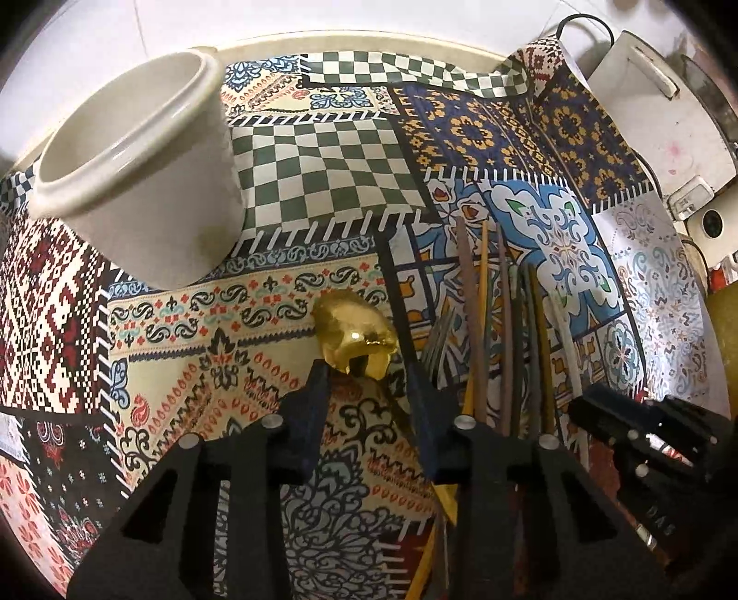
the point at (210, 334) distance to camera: 12.2 cm.
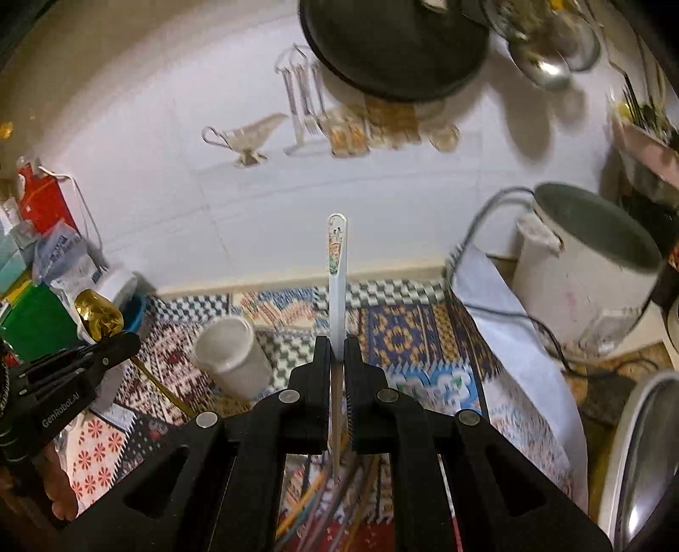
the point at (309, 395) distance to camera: 8.0 cm.
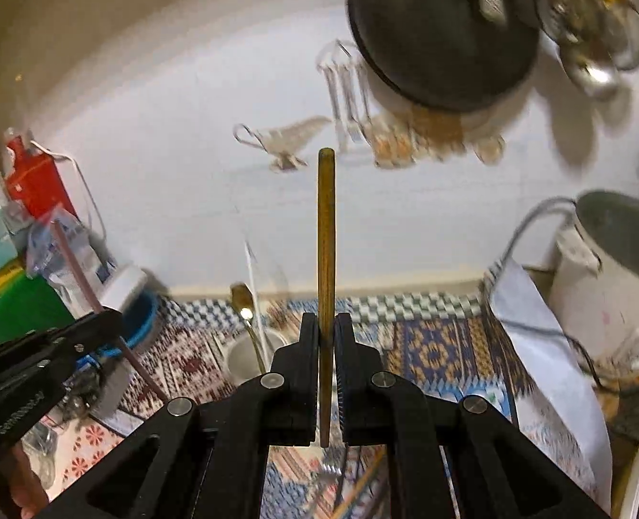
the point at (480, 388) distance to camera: 33.2 cm.
